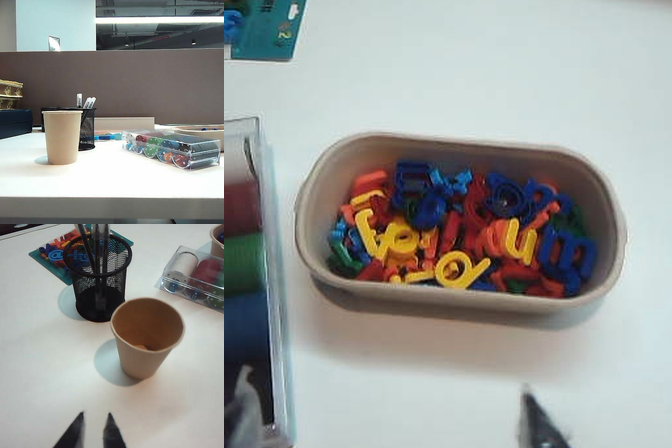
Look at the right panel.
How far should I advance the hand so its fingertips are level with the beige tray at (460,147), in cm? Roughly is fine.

27 cm

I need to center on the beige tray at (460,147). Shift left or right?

right

